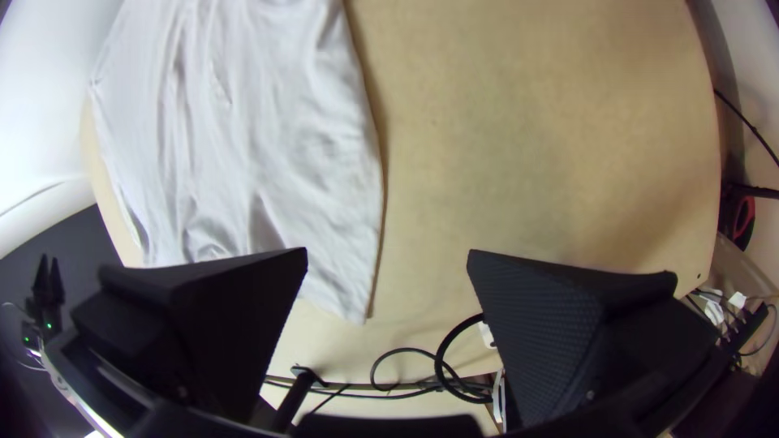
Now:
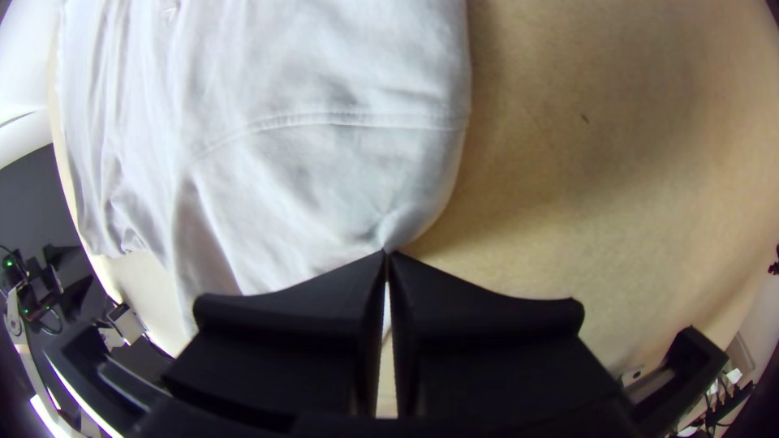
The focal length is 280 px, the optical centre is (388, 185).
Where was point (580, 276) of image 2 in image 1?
[469, 206]
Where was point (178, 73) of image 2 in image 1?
[240, 139]
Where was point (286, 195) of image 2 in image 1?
[311, 189]
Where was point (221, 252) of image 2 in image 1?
[278, 235]
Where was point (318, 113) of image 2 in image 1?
[319, 150]
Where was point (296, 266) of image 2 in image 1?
[324, 229]
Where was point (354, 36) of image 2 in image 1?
[326, 114]
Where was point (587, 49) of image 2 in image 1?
[427, 90]
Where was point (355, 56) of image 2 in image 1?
[328, 123]
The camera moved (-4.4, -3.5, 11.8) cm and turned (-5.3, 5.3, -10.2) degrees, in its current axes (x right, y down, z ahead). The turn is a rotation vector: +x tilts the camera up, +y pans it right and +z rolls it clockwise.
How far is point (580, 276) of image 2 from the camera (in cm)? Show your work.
Same point in image 1: (469, 206)
Lens distortion: too large to triangulate
Depth ≈ 9.7 cm
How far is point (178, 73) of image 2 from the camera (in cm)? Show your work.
Same point in image 1: (240, 139)
Lens distortion: too large to triangulate
Depth ≈ 10.7 cm
